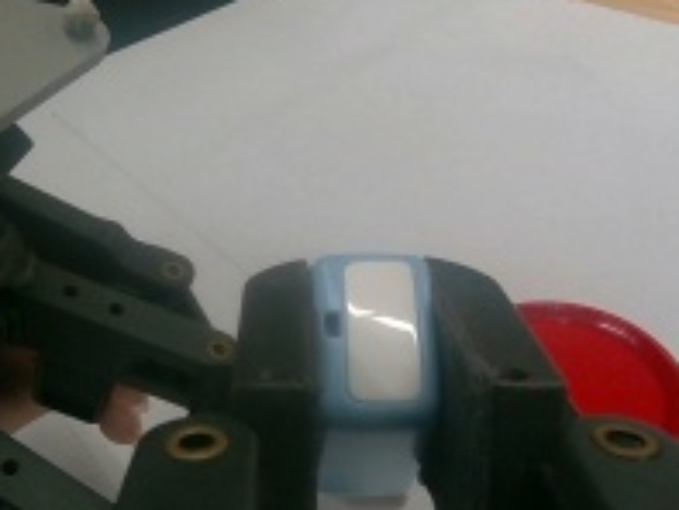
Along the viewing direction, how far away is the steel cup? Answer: Not found
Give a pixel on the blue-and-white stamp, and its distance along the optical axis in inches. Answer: column 380, row 370, 3.5 inches
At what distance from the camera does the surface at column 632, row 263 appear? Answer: About 11.4 inches
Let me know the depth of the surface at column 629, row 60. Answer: About 16.2 inches
